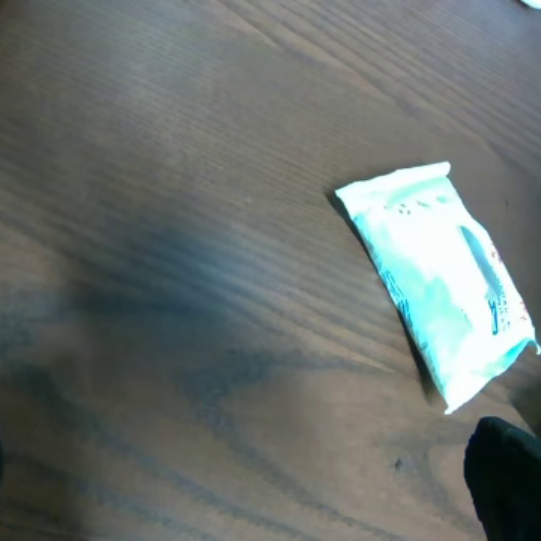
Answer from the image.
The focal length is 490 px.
Looking at the picture, what's the actual width of the white wipes pack at pixel x=432, y=250?
A: 10.6 centimetres
B: 3.3 centimetres
C: 5.9 centimetres
C
What is the longest dimension of the white wipes pack at pixel x=432, y=250?
A: 11.9 centimetres
B: 5.3 centimetres
C: 7.9 centimetres
D: 17.8 centimetres
A
How far away does the white wipes pack at pixel x=432, y=250 sit from the point where this was shot?
A: 24.8 centimetres
B: 5.5 centimetres
C: 9.0 centimetres
D: 15.0 centimetres
A
